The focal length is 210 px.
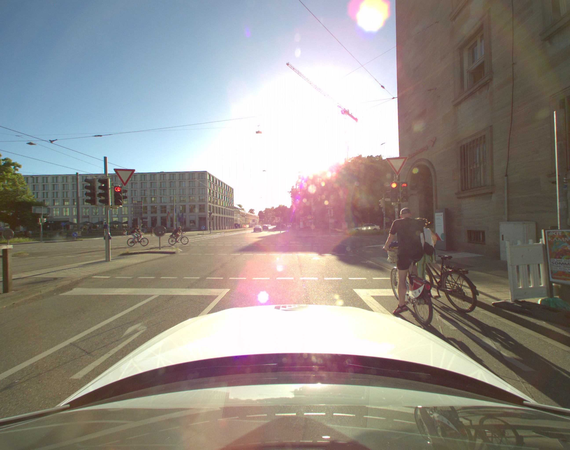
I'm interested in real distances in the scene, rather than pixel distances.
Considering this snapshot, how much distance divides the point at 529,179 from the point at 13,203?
63.0 metres

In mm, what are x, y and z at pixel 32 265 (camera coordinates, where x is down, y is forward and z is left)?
(1759, 9113, 10951)

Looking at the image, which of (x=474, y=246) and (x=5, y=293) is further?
(x=474, y=246)

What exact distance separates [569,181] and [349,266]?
20.8 ft

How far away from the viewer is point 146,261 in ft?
30.3

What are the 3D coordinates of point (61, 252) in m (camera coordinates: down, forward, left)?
(1.86, 14.11, 15.08)

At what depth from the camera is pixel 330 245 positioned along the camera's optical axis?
15823mm

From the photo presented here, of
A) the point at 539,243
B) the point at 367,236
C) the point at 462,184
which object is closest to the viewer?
the point at 539,243

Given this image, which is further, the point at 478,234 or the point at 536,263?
the point at 478,234

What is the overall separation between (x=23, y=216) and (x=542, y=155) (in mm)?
61779

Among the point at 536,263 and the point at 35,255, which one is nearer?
the point at 536,263

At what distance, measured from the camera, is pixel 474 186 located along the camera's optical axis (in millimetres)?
8821

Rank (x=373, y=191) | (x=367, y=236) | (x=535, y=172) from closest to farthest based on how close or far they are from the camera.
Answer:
(x=535, y=172), (x=367, y=236), (x=373, y=191)

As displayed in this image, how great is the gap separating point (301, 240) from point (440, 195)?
38.4ft

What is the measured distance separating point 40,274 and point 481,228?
15.8m

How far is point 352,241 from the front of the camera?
18439mm

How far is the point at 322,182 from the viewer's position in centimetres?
4413

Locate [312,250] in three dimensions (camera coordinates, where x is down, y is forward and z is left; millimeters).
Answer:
(1614, 13141, -1445)

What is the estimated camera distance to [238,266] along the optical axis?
26.4 ft

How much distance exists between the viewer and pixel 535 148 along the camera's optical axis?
6446 millimetres

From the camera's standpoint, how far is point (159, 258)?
10.1 m

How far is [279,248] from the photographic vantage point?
13.9 m

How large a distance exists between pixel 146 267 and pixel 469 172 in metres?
13.3
